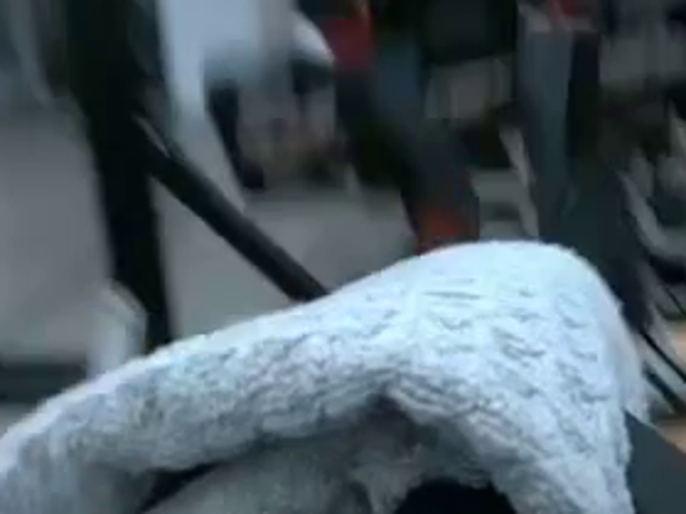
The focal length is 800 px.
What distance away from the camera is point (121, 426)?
0.287 feet

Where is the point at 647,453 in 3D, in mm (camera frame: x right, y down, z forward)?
(32, 21, 79)

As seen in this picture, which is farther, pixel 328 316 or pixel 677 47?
pixel 677 47

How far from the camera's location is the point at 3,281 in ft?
11.542

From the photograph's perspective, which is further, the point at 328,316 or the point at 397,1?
the point at 397,1

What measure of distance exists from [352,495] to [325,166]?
0.227m

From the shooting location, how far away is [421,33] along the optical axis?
28.5cm

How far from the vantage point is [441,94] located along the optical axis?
287 mm

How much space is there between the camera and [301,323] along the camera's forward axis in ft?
0.286

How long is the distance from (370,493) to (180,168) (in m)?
0.558

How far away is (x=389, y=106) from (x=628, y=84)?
0.318 feet

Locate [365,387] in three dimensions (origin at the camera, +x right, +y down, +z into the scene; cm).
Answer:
(0.2, 1.3, 7.8)

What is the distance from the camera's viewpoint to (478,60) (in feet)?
0.943

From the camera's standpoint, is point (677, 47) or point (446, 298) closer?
point (446, 298)

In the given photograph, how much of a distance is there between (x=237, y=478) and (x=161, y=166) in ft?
1.812

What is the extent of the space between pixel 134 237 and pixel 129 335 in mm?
77

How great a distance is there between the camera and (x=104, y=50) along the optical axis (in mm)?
599

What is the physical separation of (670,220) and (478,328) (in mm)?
2265

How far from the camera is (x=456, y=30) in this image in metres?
0.285

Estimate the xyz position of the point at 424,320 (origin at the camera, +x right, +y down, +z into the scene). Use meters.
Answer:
(0.009, 0.007, 0.085)

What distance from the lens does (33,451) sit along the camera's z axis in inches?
3.64
